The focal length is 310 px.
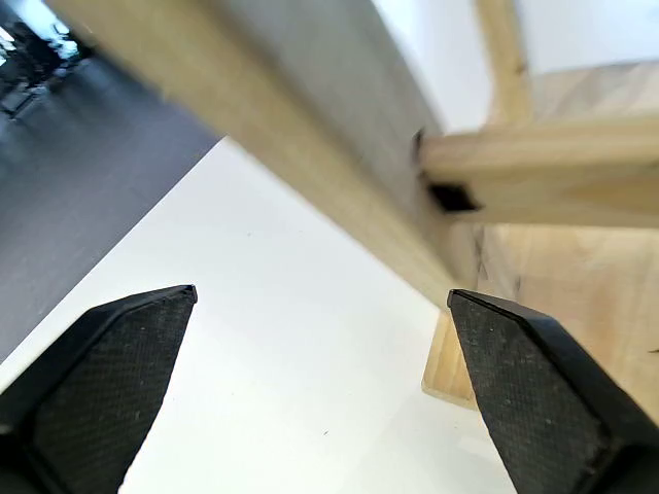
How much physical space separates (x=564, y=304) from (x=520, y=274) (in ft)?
0.09

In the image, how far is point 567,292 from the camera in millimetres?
170

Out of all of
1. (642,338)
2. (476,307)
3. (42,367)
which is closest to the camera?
(42,367)

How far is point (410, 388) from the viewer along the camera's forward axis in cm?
17.4

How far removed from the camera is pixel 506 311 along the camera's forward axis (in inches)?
2.78

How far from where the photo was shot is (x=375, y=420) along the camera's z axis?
173mm

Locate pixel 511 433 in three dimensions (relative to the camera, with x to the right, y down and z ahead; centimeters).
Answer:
(3.9, 3.5, 6.7)

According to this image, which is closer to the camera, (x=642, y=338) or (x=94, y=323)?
(x=94, y=323)

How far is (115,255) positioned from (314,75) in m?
0.42

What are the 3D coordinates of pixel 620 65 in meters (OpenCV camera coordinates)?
(0.221, -0.155, 0.233)

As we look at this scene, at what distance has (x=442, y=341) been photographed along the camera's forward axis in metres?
0.17

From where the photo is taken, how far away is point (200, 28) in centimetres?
5.9

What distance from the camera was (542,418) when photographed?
0.06 metres

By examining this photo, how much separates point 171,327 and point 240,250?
0.22 meters

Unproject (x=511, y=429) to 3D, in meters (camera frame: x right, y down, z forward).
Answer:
(0.039, 0.034, 0.067)

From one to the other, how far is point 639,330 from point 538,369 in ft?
0.46

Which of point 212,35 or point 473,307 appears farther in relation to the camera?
point 473,307

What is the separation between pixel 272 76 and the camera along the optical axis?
6.3 cm

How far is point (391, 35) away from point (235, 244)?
25.0 cm

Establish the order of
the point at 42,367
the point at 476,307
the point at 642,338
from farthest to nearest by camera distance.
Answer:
1. the point at 642,338
2. the point at 476,307
3. the point at 42,367

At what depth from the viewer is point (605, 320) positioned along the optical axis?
15.7cm
